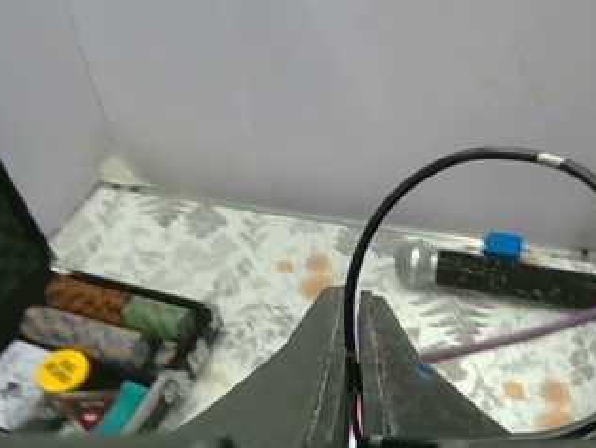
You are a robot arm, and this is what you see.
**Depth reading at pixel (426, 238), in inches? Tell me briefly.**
Looking through the camera, pixel (426, 238) is about 35.6 inches away.

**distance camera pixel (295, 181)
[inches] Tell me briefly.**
From the lens, pixel (295, 181) is about 38.5 inches away.

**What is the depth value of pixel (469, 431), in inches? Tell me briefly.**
The camera sees pixel (469, 431) at a depth of 3.0 inches.

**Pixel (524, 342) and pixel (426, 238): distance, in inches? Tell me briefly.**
Pixel (426, 238) lies at a distance from pixel (524, 342) of about 8.0 inches.

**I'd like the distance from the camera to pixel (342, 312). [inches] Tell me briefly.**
The estimated depth of pixel (342, 312) from the camera is 5.0 inches.

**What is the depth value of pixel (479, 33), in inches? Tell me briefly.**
From the lens, pixel (479, 33) is about 29.6 inches away.

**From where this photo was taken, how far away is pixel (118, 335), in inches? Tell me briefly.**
Measured from the camera, pixel (118, 335) is 30.2 inches away.

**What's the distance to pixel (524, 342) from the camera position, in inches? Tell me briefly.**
Pixel (524, 342) appears at a camera distance of 29.4 inches.

